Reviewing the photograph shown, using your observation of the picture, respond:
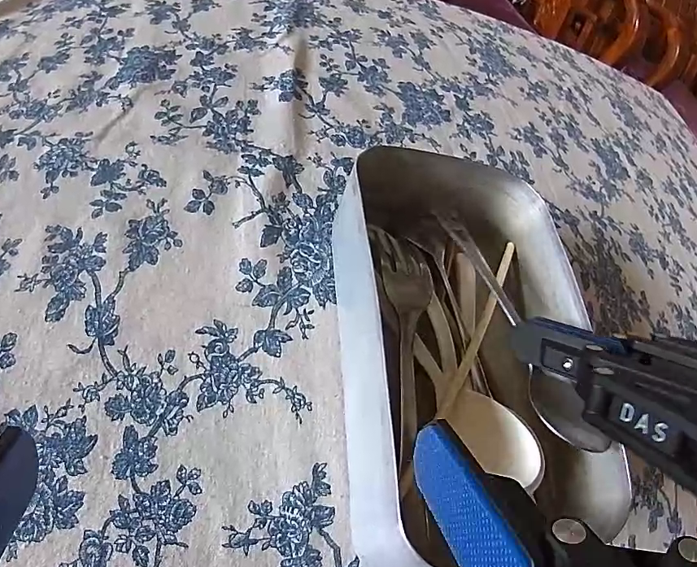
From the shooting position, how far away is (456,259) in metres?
0.29

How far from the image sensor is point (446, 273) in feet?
0.92

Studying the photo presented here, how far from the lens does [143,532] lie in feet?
0.56

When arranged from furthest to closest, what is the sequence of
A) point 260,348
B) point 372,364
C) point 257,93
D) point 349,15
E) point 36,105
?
point 349,15, point 257,93, point 36,105, point 260,348, point 372,364

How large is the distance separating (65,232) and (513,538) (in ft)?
0.83

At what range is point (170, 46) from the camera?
0.36 metres

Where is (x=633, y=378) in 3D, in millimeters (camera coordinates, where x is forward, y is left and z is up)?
(150, -100, -31)

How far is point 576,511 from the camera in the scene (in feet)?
0.71

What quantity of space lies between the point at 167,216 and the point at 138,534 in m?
0.17

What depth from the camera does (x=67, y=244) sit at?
0.23 m

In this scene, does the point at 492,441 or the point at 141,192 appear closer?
the point at 492,441

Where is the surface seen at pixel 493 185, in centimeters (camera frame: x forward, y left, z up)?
(28.9, -8.9, 5.8)

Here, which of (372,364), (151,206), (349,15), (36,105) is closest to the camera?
(372,364)

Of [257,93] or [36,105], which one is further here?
[257,93]

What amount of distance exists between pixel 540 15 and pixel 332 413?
111.8cm

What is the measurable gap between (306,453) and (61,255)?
159 millimetres

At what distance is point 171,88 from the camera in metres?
0.33

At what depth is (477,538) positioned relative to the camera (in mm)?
89

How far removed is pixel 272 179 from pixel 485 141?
20.2 cm

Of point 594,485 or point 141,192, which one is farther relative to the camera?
point 141,192

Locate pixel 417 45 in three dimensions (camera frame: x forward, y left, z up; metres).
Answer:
(0.482, -0.083, 0.246)

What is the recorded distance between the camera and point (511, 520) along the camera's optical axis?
0.08m

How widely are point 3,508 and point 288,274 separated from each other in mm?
198
